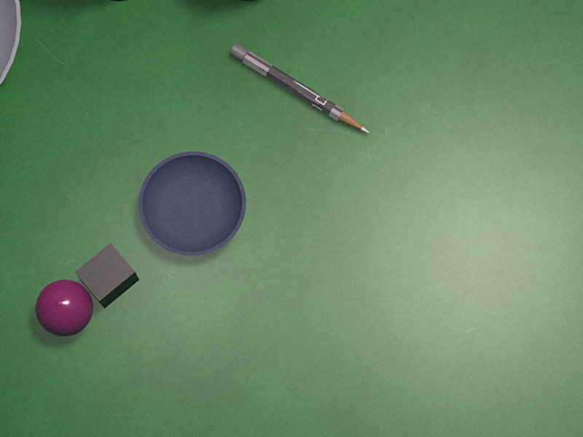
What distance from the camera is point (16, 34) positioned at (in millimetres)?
1113

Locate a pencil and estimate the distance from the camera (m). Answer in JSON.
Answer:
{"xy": [294, 86], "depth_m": 1.137}

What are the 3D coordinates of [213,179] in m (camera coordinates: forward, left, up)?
(1.125, 0.060, 0.030)

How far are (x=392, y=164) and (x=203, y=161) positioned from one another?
0.484ft

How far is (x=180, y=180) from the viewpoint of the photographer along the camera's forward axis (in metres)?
1.126

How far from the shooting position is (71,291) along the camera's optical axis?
3.510 ft

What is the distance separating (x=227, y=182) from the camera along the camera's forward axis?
112.0cm

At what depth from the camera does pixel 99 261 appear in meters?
1.082

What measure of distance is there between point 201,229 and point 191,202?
2.3cm

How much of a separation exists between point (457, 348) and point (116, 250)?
268 millimetres

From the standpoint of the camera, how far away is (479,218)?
44.25 inches

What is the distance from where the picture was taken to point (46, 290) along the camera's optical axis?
1.074 meters

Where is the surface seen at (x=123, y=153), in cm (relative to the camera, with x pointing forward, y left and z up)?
(113.5, 13.2, 5.1)

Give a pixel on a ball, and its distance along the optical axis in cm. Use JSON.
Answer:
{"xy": [64, 307], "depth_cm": 106.4}

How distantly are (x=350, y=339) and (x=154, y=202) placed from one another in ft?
0.602

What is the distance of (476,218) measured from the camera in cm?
112.4
